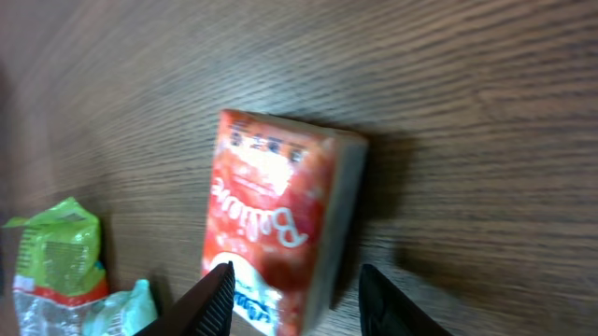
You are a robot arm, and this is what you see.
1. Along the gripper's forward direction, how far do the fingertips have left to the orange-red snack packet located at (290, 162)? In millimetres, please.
Around 11 millimetres to go.
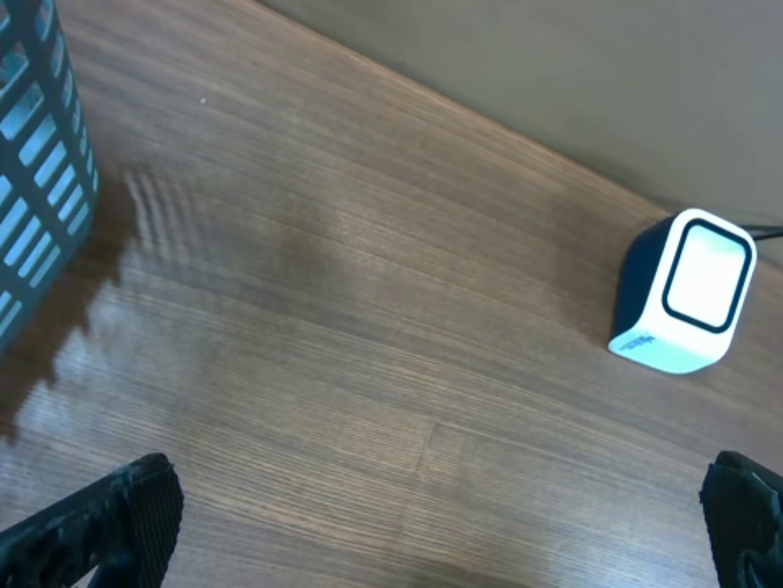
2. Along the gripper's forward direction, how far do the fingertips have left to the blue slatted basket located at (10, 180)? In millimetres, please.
Around 158 millimetres to go.
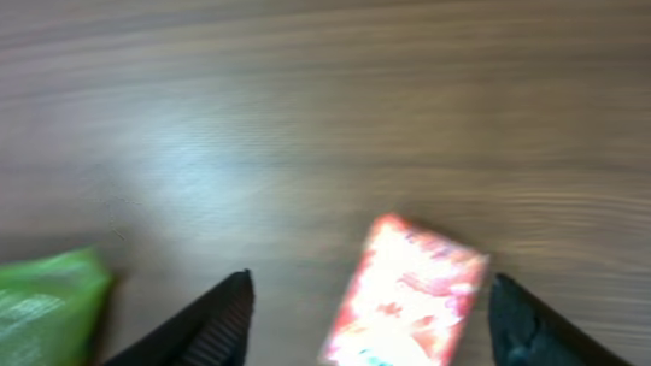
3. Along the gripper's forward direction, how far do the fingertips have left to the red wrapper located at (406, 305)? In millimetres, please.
Around 55 millimetres to go.
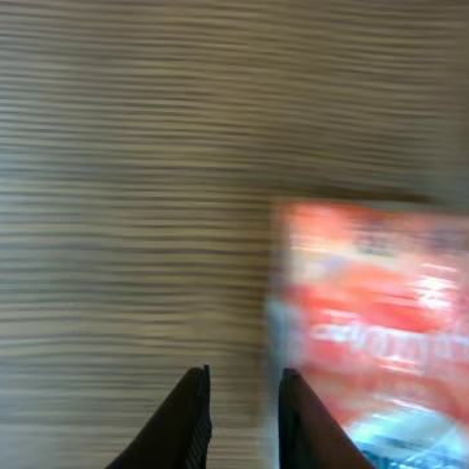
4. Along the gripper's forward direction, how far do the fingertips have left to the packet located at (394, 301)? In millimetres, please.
Around 17 millimetres to go.
